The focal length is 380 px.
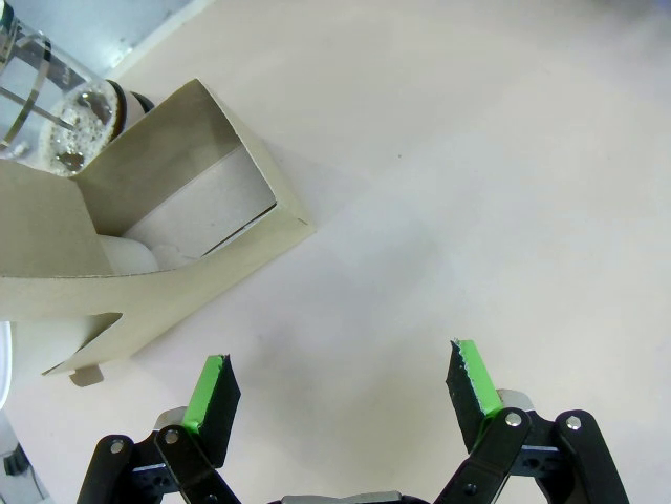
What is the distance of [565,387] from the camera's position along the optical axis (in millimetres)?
214

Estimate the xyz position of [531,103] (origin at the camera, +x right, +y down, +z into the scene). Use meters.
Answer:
(0.140, -0.110, 0.232)

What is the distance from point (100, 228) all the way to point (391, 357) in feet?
0.721

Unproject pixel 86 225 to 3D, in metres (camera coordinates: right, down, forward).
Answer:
(-0.126, -0.016, 0.164)

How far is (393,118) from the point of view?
24.4 centimetres

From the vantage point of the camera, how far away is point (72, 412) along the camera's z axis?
26.2cm

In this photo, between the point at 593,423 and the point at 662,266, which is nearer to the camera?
the point at 593,423

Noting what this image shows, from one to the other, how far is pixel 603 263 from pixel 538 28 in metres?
0.189

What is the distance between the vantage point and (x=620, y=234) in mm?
216

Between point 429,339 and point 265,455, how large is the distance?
0.138 m

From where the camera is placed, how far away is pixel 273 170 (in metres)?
0.219

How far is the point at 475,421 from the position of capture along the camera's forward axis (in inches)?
4.05

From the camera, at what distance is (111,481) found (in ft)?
0.237

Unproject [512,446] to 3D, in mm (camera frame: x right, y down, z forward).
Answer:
(44, 47, 79)

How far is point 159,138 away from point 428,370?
0.214 meters

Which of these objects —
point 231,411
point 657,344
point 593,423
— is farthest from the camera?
point 657,344

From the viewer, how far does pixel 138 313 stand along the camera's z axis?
18.0 cm

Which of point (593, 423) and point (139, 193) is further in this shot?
point (139, 193)

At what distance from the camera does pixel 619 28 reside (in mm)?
224

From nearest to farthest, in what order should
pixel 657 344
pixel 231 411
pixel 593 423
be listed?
1. pixel 593 423
2. pixel 231 411
3. pixel 657 344

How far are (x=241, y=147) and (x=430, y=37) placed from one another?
0.163 meters

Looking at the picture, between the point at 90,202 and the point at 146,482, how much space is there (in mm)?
183

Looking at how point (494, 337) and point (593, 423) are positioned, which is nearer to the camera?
point (593, 423)
